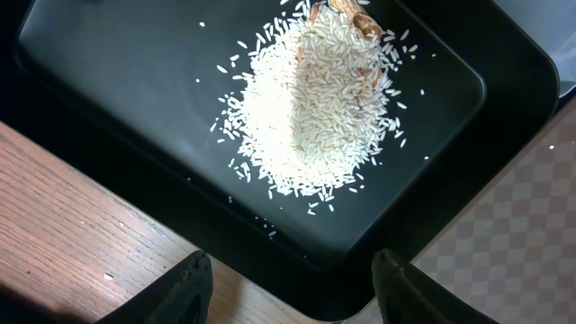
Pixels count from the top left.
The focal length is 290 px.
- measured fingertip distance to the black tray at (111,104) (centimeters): 15.9
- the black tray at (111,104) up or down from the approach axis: up
